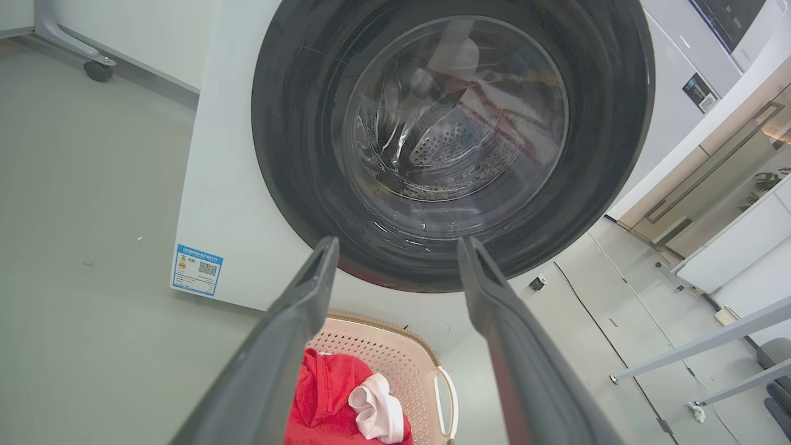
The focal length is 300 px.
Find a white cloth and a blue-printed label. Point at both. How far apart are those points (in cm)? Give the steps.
White cloth: at (377, 406), depth ≈ 48.2 cm
Blue-printed label: at (199, 264), depth ≈ 51.3 cm
Gap across the image ≈ 38.5 cm
Depth gap = 51.3 - 48.2 = 3.1 cm
Straight-line distance = sqrt(gap across the image^2 + depth gap^2) = sqrt(38.5^2 + 3.1^2) = 38.6 cm
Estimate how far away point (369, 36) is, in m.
0.310
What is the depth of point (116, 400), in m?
0.391
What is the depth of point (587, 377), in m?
1.135
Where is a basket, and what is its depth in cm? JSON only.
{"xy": [393, 351], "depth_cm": 56.5}
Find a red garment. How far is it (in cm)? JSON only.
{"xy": [322, 424], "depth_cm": 46.0}
